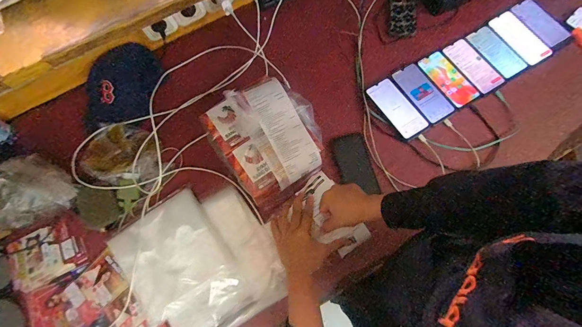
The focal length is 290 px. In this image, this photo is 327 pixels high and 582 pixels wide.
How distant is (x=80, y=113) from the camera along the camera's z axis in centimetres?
81.5

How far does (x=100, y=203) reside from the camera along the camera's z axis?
65.9cm

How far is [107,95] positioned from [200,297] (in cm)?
53.8

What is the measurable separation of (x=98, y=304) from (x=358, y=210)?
0.593m

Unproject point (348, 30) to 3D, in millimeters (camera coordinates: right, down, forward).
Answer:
(162, -372, 816)

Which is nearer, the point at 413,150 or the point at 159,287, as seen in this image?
the point at 159,287

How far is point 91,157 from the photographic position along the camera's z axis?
68.3 centimetres

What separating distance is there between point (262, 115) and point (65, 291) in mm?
586

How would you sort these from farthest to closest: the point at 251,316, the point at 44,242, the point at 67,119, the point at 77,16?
the point at 67,119 → the point at 44,242 → the point at 251,316 → the point at 77,16

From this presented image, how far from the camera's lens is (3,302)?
0.607m

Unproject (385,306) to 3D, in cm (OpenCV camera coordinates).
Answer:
(15.1, 23.0, 46.8)

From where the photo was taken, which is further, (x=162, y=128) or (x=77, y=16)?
(x=162, y=128)

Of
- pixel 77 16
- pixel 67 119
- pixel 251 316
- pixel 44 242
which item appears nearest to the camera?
pixel 77 16

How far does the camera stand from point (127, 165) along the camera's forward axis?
693 millimetres

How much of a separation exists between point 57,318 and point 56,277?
0.086 m

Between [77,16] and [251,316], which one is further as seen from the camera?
[251,316]

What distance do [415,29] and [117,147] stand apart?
825 mm

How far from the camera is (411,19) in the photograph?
794mm

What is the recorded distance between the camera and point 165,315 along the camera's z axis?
589 millimetres

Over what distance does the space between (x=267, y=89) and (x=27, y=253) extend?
665 mm

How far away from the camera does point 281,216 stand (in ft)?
1.998

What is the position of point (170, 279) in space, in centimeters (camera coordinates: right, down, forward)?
(-25.8, 24.9, 62.4)

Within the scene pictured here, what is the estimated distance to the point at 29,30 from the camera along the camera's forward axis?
1.038ft
